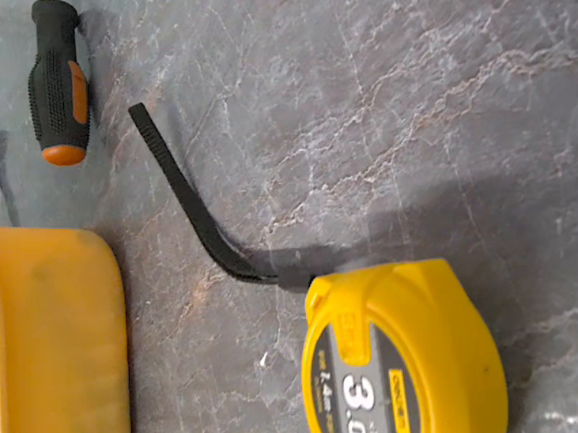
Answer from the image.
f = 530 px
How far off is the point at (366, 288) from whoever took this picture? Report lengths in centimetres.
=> 13.1 cm
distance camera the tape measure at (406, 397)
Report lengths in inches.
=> 4.7 in
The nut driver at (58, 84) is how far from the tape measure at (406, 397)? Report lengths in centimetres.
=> 29.6 cm
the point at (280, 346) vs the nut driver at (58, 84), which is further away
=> the nut driver at (58, 84)
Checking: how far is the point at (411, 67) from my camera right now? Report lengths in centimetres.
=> 15.7 cm
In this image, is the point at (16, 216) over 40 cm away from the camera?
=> yep
